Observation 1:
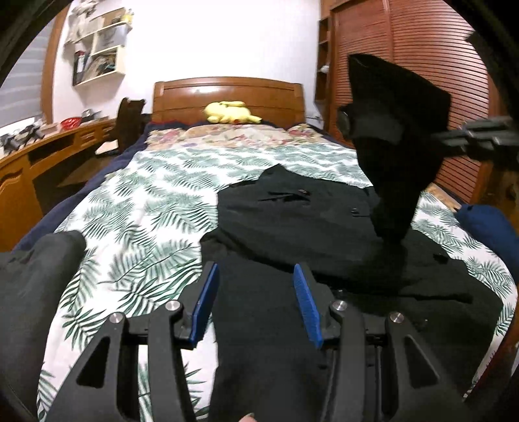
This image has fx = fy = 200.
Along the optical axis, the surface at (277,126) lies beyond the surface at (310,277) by 164.1cm.
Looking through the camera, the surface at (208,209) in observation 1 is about 42.1cm away.
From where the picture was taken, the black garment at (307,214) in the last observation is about 41.1cm away.
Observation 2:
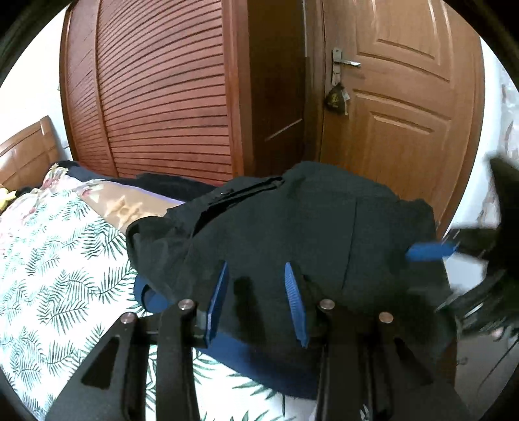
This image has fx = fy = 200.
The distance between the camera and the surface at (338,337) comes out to 5.9cm.
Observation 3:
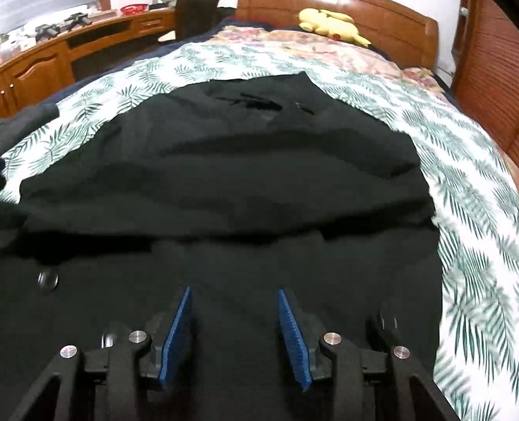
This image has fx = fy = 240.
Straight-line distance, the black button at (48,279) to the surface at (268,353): 17.8cm.
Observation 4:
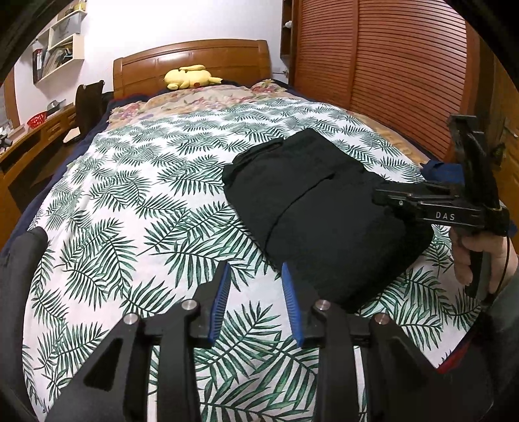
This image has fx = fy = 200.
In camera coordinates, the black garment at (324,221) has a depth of 20.8cm.
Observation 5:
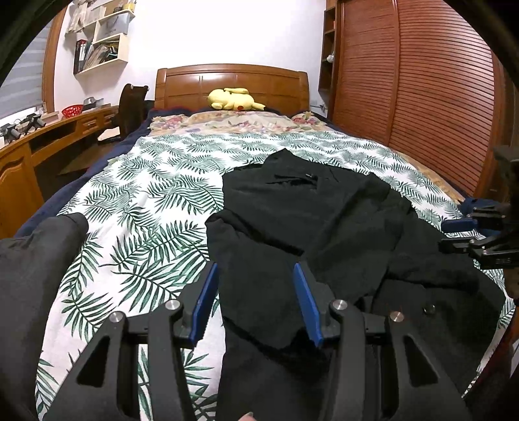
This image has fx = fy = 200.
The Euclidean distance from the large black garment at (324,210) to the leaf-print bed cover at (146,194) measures 36.7cm.
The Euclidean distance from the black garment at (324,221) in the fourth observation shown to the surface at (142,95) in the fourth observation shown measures 171.8cm.
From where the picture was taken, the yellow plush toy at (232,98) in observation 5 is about 139.6cm away.
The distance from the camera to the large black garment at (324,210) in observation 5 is 36.7cm.
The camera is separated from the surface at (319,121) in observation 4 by 67.6cm.
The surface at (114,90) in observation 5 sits 127.2cm from the camera.
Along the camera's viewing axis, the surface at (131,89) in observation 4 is 119.9cm out.
